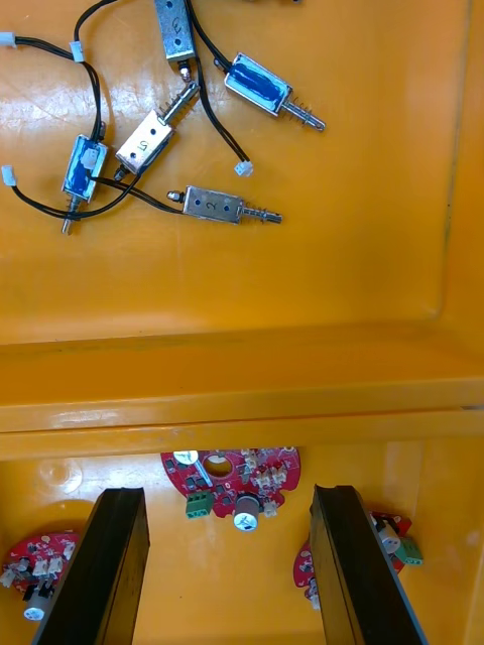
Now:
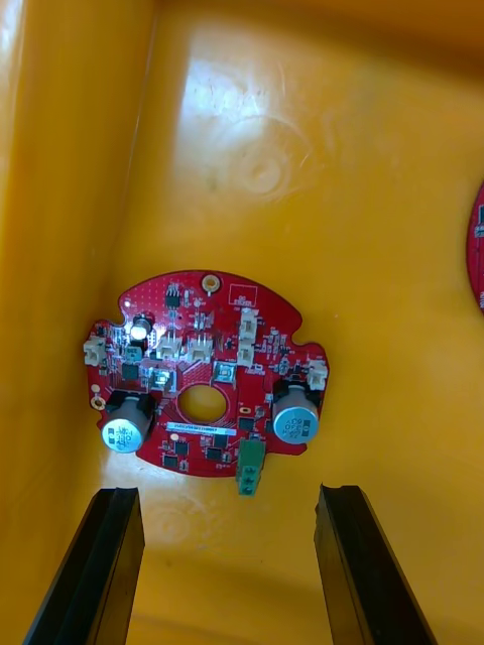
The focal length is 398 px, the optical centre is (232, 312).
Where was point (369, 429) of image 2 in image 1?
[167, 563]
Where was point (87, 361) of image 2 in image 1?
[4, 585]
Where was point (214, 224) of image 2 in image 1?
[43, 499]
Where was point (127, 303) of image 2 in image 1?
[12, 554]
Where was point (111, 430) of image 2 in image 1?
[27, 614]
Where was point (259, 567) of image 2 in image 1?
[147, 637]
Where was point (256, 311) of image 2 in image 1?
[73, 543]
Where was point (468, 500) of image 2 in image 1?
[235, 579]
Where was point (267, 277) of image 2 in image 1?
[80, 514]
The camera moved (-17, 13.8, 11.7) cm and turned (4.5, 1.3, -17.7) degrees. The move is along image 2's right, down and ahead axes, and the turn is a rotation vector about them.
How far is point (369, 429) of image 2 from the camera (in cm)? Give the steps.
Same point in image 1: (167, 563)
Lens distortion: small
Without the rotation = (167, 563) rotated by (-4.5, -1.3, 17.7) degrees = (71, 575)
Disparity in x = 71 - 369 = -298 px
Pixels from centre = 71 - 232 = -161 px
Depth = (focal length * move right - pixels from centre * move ahead) / disparity = (398 * (-17) - (-161) * 11.7) / (-298) = (-6766 - (-1883.7)) / (-298) = -4882.3 / (-298) = 16.4 cm
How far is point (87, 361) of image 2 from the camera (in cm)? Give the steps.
Same point in image 1: (4, 585)
Lens distortion: small
Without the rotation = (4, 585) rotated by (-4.5, -1.3, 17.7) degrees = (-103, 546)
Disparity in x = -103 - 87 = -190 px
Pixels from centre = -103 - 232 = -335 px
Depth = (focal length * move right - pixels from centre * move ahead) / disparity = (398 * (-17) - (-335) * 11.7) / (-190) = (-6766 - (-3919.5)) / (-190) = -2846.5 / (-190) = 15.0 cm
